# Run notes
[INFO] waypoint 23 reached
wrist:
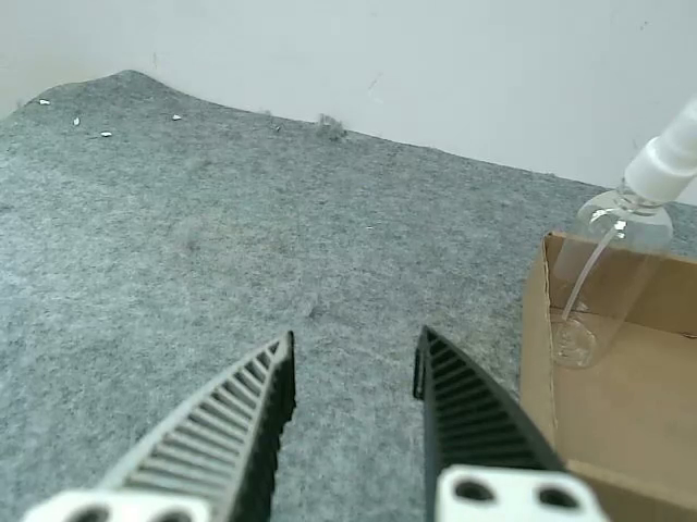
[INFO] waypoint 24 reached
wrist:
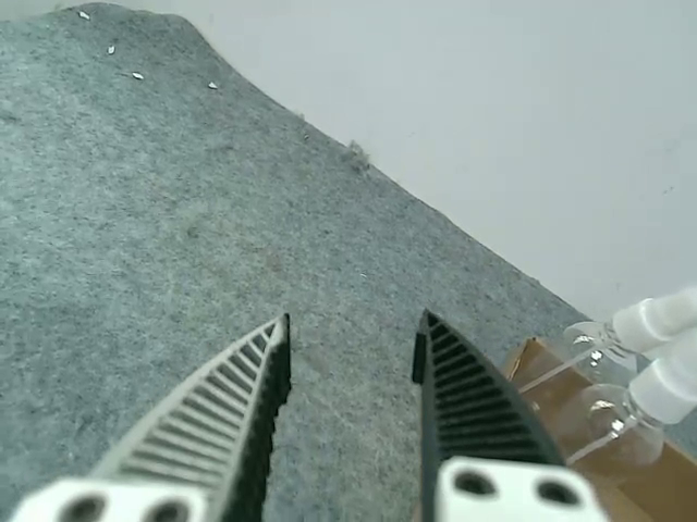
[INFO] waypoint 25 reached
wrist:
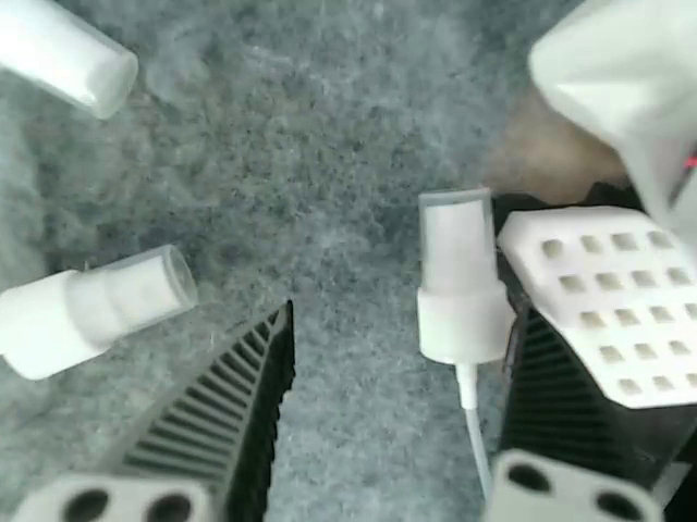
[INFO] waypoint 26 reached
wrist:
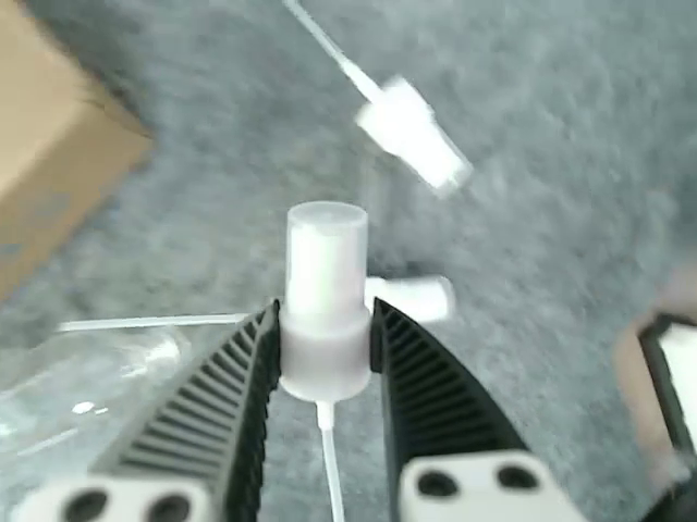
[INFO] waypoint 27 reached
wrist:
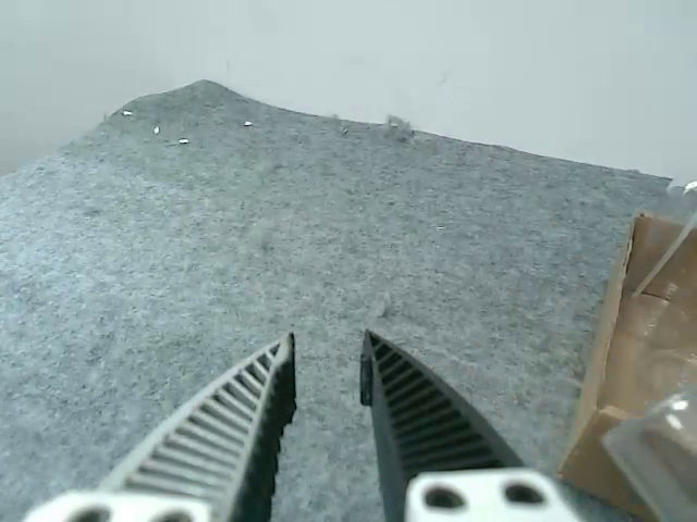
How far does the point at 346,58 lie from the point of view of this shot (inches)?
19.8

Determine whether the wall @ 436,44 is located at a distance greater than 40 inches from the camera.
no

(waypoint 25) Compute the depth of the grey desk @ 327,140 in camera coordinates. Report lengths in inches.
5.3

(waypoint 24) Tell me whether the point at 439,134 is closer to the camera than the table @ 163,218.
no

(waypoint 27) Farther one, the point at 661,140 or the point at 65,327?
point at 661,140

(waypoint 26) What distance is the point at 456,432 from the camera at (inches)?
3.4

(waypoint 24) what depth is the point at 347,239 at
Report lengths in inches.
17.4

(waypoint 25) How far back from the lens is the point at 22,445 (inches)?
6.1

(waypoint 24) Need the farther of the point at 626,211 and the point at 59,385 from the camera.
point at 626,211

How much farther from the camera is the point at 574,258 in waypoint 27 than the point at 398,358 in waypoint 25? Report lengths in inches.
7.2

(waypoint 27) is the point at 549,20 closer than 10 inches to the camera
no

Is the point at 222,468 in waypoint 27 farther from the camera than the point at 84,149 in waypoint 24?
no

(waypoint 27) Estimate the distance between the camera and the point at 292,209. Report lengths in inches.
14.8

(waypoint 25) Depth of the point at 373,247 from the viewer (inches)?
5.6

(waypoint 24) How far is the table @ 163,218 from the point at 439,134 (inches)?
12.1

